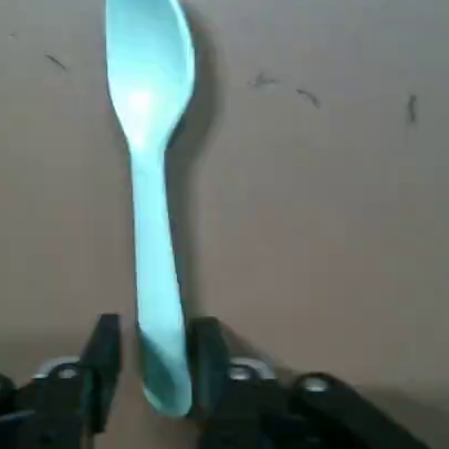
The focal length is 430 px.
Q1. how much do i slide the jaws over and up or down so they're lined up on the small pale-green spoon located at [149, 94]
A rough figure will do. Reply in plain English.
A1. That's 0.00 m left and 0.08 m up.

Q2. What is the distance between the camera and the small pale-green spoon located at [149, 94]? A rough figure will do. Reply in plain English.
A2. Close to 0.13 m.

